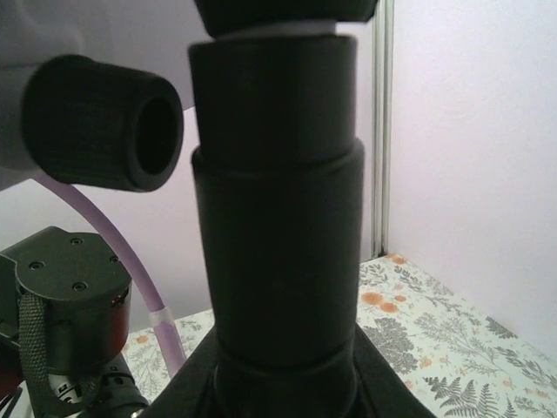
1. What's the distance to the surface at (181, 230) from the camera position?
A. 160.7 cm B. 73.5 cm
B. 73.5 cm
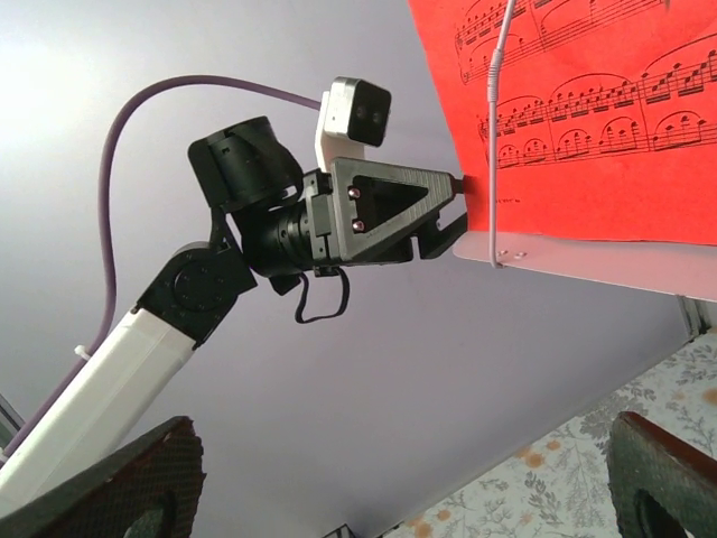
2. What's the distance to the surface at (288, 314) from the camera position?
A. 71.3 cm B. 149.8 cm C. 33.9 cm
A. 71.3 cm
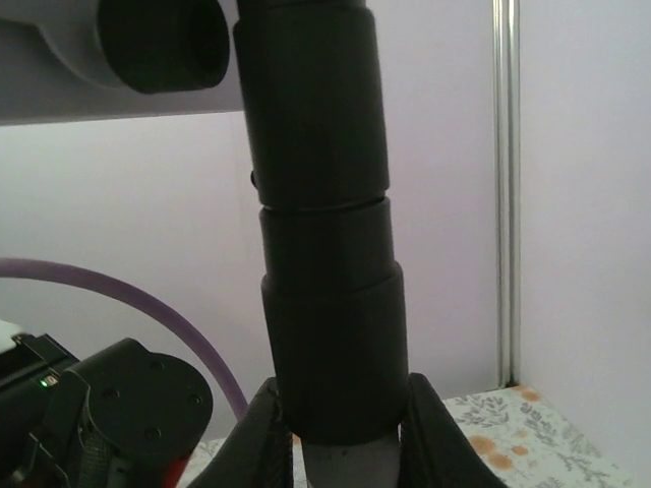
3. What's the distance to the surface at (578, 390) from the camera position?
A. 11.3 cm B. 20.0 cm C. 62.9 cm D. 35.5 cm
C. 62.9 cm
